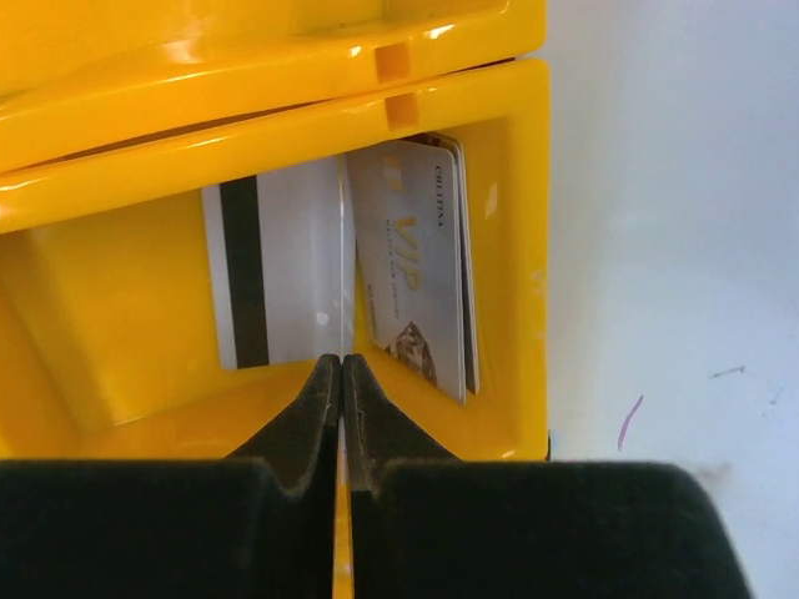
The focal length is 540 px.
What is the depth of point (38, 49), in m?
0.152
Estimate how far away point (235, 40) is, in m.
0.164
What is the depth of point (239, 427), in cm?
20.0
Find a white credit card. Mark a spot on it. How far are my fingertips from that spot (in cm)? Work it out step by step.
Where the fingertips would meet: pixel (341, 364), depth ≈ 15.0 cm
White credit card: pixel (280, 233), depth ≈ 19.3 cm
Forward = object depth - fingertip depth = 19.3 - 15.0 = 4.3 cm
Right of the fingertips ≈ -2.2 cm
Down from the fingertips ≈ -4.2 cm
Total distance = sqrt(forward^2 + right^2 + down^2) = sqrt(4.3^2 + (-2.2)^2 + (-4.2)^2) = 6.4 cm
